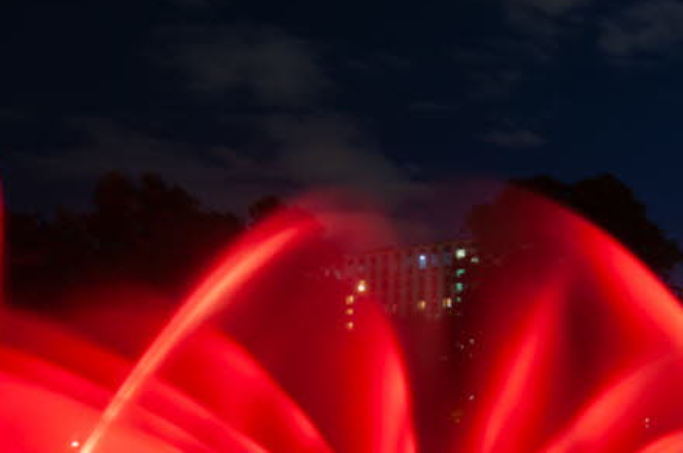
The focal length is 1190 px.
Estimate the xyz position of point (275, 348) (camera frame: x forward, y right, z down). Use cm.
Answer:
(6426, -350, 654)

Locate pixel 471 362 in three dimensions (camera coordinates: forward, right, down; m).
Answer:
(67.97, 7.44, 7.82)

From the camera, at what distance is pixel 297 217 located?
6956 cm

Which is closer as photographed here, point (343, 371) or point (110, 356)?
point (110, 356)

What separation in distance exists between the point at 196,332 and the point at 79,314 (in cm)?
627

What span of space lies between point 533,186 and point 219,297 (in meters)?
18.2

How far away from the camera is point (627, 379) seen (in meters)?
59.2

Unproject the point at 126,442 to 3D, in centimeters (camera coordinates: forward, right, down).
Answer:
(6305, -1111, 1130)

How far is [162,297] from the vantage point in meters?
60.2

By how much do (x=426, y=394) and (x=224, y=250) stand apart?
63.0ft

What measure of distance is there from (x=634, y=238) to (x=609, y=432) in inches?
428

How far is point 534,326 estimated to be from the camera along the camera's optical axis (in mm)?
61816

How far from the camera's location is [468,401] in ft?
229

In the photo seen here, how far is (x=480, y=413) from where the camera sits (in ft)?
225

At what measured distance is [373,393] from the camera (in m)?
70.7

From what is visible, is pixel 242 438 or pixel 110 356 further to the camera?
pixel 242 438

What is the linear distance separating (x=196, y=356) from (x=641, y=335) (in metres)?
22.8

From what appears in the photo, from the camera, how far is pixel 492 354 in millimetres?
65072

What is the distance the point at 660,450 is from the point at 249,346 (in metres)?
22.6

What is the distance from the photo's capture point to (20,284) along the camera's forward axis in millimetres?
58462
